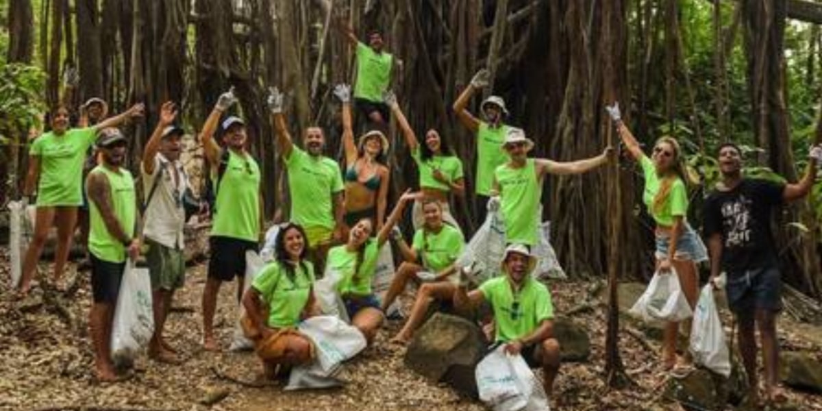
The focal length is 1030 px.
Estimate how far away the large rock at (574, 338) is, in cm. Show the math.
Edge pixels: (569, 318), (569, 361)
Physical span ≈ 27.8 cm
Span in pixels = 361 − 318 = 43 px
Distance = focal length × physical span / span in pixels = 1030 × 27.8 / 43 = 665.9 cm
